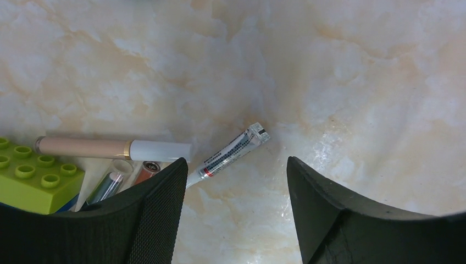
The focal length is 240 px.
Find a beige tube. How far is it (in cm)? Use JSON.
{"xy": [104, 148], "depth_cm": 15.7}
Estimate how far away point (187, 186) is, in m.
0.167
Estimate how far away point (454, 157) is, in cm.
16.4
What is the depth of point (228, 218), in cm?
18.2
